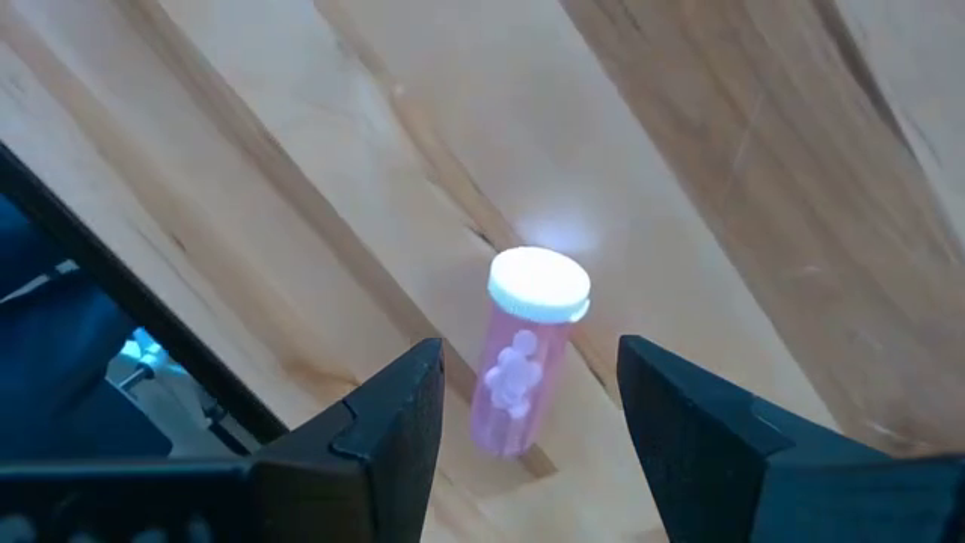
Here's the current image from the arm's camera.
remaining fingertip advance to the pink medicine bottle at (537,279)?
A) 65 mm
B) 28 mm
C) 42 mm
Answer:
B
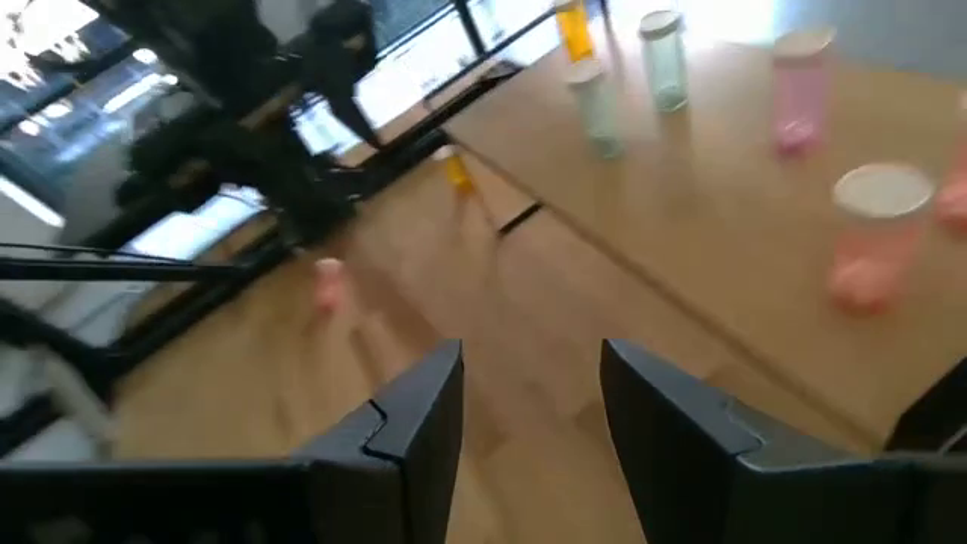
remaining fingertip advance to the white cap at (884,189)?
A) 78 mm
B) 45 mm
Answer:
A
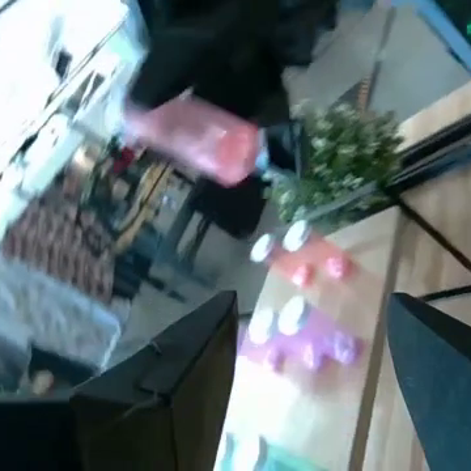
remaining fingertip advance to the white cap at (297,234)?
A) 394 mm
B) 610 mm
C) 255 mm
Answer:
C
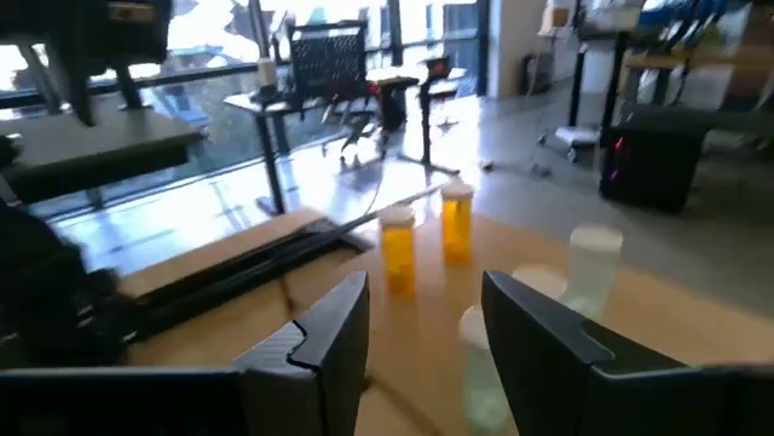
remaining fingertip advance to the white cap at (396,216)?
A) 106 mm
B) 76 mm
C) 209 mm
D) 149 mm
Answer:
D
